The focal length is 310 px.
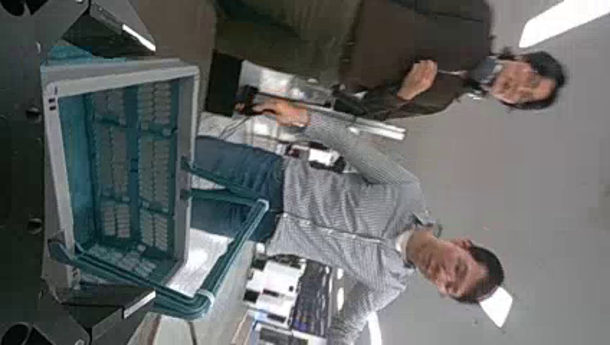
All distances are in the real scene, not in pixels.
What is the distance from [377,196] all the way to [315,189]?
0.689 feet

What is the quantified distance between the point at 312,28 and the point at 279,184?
54.9 centimetres

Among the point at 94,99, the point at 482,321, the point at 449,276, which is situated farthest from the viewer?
the point at 482,321

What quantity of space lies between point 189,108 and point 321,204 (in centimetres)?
71.4

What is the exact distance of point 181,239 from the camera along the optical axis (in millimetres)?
454

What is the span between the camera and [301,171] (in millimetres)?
1090

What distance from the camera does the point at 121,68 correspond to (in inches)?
10.30

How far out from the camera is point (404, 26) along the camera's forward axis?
103.4 cm

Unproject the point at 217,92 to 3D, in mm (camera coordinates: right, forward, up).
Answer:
(-492, 1725, 463)

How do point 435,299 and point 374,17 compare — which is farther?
point 435,299

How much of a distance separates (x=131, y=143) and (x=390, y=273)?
882 millimetres

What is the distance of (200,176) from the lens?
40.8 cm

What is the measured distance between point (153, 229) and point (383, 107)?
3.183 feet

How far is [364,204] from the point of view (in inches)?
41.05

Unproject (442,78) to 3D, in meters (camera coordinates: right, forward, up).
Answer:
(0.481, 1.105, 0.349)

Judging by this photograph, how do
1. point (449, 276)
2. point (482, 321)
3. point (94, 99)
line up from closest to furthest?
1. point (94, 99)
2. point (449, 276)
3. point (482, 321)

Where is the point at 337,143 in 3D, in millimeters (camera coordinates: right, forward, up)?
(110, 1138, 121)

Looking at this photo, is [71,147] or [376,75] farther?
[376,75]

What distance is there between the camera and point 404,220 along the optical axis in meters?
1.05

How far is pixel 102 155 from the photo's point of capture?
1.392ft

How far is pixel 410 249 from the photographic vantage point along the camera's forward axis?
39.71 inches

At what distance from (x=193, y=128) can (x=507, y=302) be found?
9.157ft

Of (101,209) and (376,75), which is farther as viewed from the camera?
(376,75)
